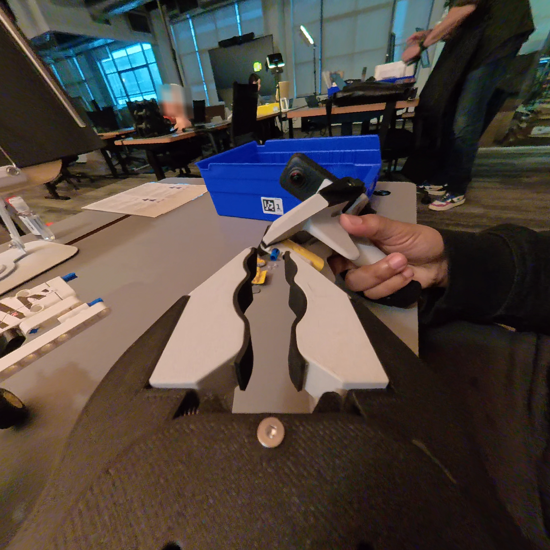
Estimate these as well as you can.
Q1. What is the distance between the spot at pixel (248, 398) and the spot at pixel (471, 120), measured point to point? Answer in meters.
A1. ~2.16 metres

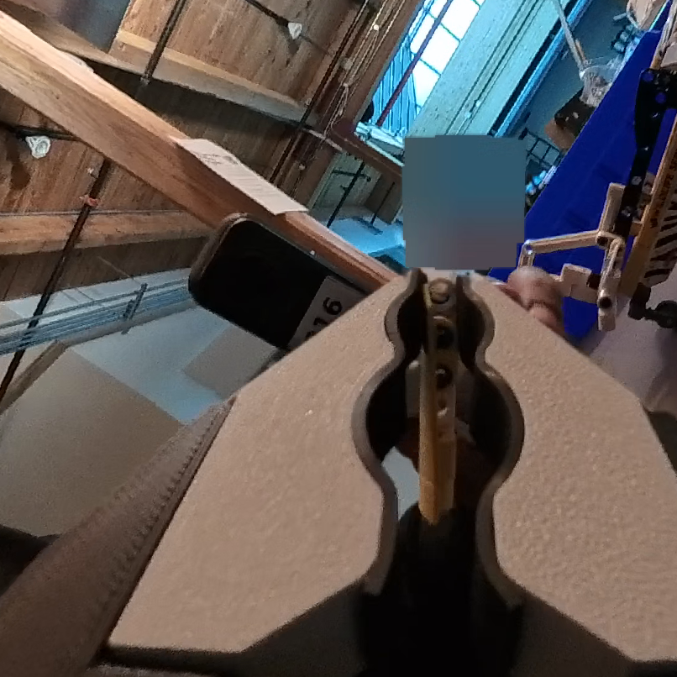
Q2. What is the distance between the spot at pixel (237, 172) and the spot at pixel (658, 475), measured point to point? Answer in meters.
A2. ~2.35 metres

